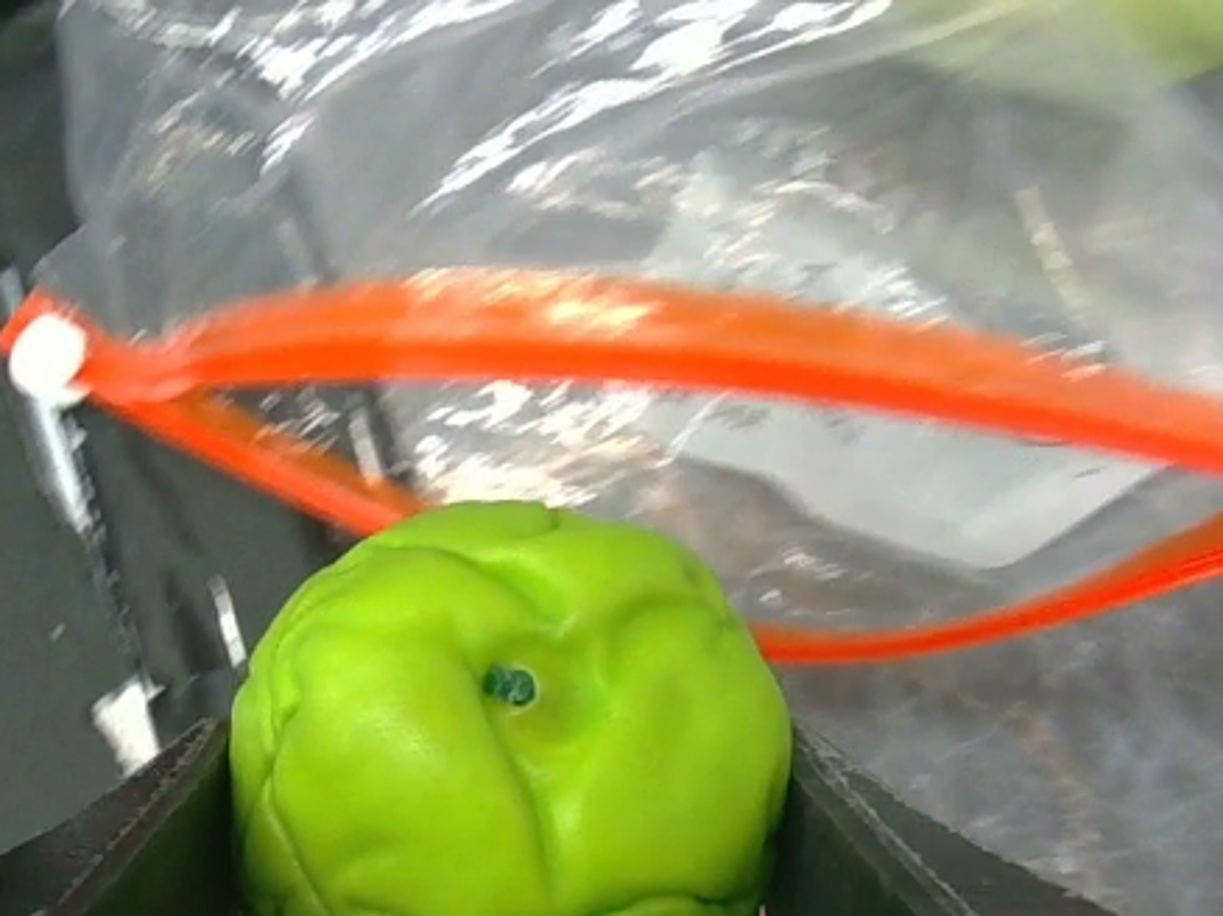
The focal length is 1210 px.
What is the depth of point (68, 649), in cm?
24.3
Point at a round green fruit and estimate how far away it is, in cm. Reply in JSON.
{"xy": [506, 774], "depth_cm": 11.4}
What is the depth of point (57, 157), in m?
0.256
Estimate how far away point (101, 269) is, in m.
0.251
